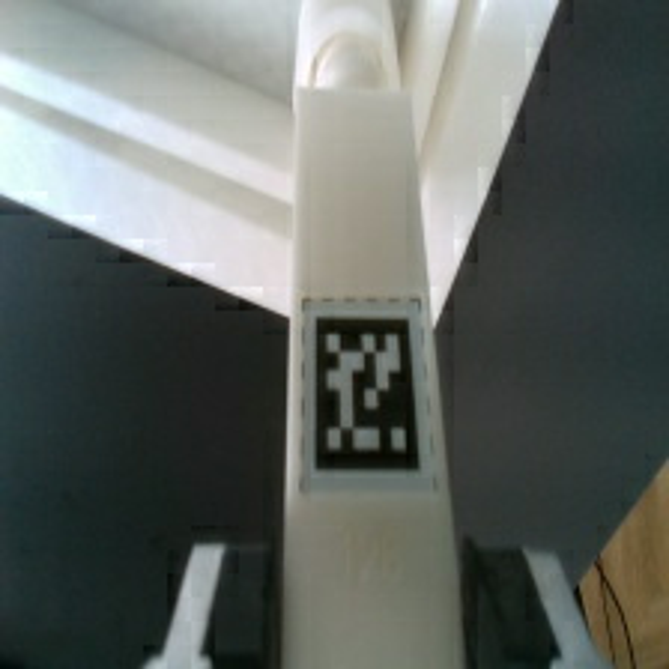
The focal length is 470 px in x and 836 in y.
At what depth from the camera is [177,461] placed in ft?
0.85

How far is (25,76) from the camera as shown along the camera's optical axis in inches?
5.79

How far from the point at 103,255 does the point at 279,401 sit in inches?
3.50

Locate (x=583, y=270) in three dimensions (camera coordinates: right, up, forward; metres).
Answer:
(0.108, 0.015, 0.210)

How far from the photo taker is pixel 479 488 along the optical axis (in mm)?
271

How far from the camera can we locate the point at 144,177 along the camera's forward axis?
15.8 cm

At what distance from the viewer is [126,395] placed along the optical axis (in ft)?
0.78

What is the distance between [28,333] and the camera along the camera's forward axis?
0.22 m

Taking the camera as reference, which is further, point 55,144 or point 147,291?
point 147,291

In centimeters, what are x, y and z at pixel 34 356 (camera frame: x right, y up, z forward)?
(-14.6, -0.8, 22.7)

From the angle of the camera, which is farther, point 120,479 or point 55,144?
point 120,479

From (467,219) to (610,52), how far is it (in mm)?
65

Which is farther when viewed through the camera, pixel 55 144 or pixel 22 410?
pixel 22 410

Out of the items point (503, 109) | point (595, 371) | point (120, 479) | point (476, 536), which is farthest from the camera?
point (476, 536)

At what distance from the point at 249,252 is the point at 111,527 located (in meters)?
0.17

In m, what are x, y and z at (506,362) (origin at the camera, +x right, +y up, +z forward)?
(0.082, -0.009, 0.231)

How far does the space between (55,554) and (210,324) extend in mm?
159

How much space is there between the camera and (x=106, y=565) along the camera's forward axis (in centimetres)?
30.0

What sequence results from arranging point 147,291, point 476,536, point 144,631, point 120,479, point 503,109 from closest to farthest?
point 503,109 → point 147,291 → point 120,479 → point 476,536 → point 144,631

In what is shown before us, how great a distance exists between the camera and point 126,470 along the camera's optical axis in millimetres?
262

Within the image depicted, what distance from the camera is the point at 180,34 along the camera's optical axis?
16.6cm

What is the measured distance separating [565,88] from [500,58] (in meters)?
0.05

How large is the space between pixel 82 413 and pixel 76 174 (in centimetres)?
11.1
